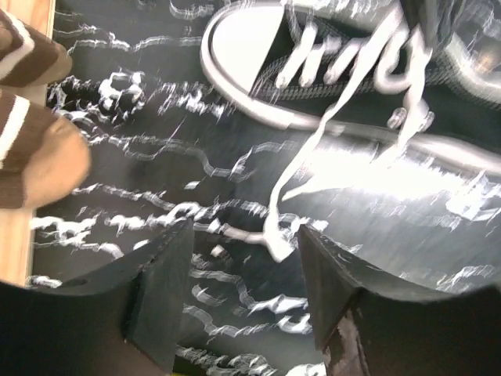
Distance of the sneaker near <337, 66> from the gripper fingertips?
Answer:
124 mm
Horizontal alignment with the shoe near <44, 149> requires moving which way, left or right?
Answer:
left
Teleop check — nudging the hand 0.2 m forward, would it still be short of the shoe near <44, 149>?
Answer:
no
